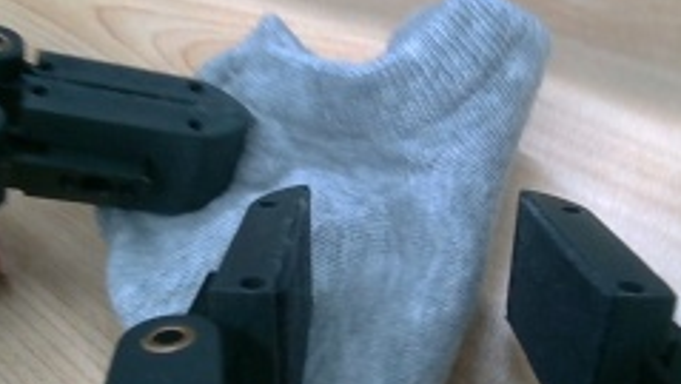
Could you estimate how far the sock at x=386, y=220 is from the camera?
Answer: Approx. 3.9 inches.
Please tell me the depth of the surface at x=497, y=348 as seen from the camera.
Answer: Approx. 4.4 inches.
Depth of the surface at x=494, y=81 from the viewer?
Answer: Approx. 3.8 inches.
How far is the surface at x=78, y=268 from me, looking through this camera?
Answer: Approx. 5.8 inches.
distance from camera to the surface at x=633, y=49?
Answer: Approx. 5.7 inches.
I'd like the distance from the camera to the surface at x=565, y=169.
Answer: Approx. 5.1 inches.
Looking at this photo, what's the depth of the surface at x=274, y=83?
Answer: Approx. 4.5 inches.
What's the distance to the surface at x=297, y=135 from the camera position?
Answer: Approx. 4.5 inches.
